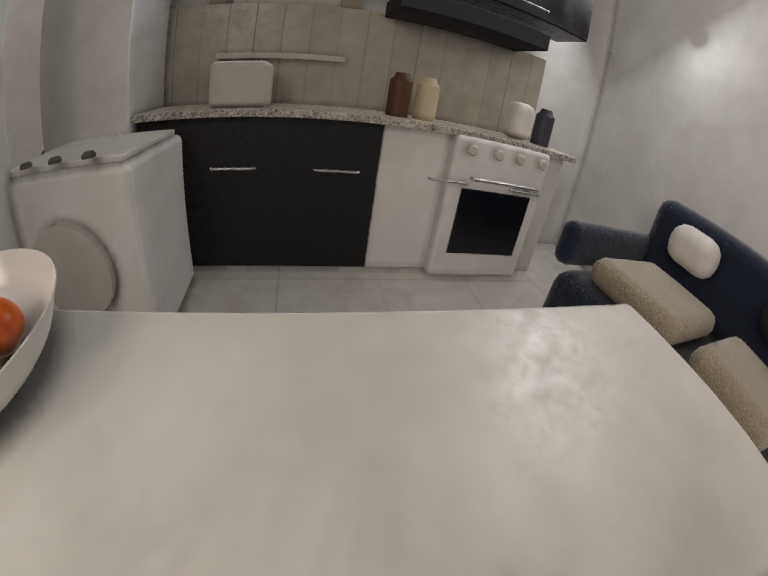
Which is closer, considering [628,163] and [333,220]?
[333,220]

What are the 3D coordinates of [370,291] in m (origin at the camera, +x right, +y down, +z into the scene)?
(-0.079, 0.020, 2.015)

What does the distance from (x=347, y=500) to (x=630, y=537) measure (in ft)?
1.054

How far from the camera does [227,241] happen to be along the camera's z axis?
192.6 cm

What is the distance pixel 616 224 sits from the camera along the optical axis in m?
2.420

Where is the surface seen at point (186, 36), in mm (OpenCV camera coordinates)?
(-1254, -1597, 1537)

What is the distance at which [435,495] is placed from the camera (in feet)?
0.978

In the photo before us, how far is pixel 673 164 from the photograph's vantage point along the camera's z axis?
1.794 m

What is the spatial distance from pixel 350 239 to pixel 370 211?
0.707 feet

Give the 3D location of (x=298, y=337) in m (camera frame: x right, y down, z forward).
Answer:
(-0.118, 0.069, 0.466)

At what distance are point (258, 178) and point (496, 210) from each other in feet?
4.758

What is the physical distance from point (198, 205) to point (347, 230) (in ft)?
2.986

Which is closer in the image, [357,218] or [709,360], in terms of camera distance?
[709,360]

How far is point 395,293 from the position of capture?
2.036 metres

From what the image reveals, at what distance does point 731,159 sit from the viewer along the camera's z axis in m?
1.311

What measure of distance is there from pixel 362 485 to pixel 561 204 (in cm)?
333.8

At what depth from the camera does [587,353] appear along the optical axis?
1.714ft

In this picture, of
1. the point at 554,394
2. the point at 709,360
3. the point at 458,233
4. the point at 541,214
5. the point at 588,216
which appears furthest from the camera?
the point at 588,216

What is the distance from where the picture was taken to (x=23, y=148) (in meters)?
1.530

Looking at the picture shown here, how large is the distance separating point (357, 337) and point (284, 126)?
1559mm

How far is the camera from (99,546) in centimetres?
17.2

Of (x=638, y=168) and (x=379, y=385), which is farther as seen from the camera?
(x=638, y=168)

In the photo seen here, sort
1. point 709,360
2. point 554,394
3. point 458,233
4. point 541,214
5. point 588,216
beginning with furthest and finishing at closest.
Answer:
point 588,216 > point 541,214 > point 458,233 > point 709,360 > point 554,394
